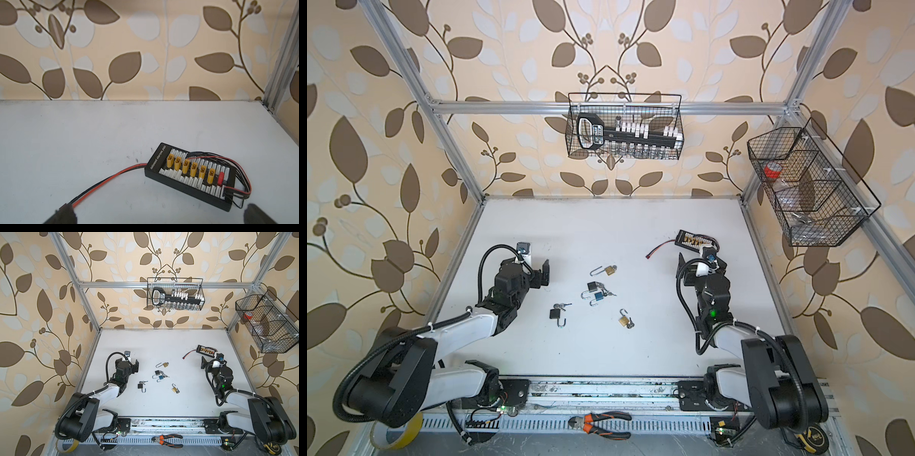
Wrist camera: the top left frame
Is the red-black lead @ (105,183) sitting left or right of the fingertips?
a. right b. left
b
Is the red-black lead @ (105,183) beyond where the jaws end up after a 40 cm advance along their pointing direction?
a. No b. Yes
a
